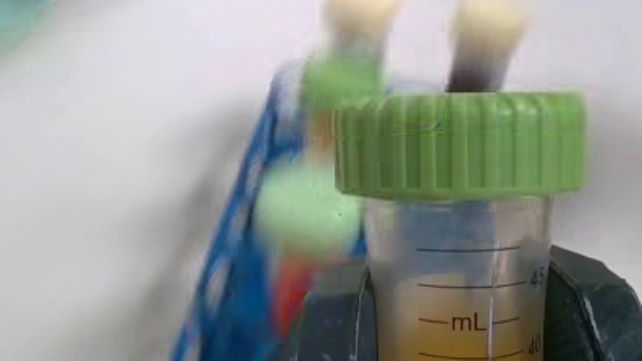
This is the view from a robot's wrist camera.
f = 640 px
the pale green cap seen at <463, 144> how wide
1.2 centimetres
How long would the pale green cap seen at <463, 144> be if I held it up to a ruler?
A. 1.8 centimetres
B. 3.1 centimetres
B.
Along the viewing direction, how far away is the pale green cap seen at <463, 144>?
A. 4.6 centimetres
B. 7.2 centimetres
B.
